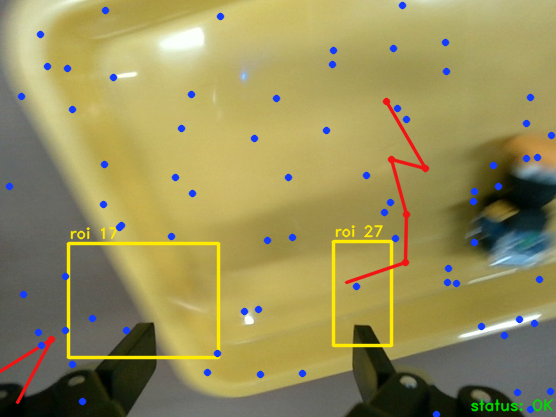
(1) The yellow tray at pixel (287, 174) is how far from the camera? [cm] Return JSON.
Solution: {"result_cm": 20.9}
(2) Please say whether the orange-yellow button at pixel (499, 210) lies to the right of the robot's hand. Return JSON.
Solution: {"result": true}
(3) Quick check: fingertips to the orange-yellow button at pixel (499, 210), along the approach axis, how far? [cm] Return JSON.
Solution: {"result_cm": 4.9}
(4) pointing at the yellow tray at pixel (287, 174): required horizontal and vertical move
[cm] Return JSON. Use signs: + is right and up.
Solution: {"right_cm": 1.6, "up_cm": 7.6}
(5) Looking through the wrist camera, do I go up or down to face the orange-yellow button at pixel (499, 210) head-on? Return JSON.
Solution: {"result": "up"}
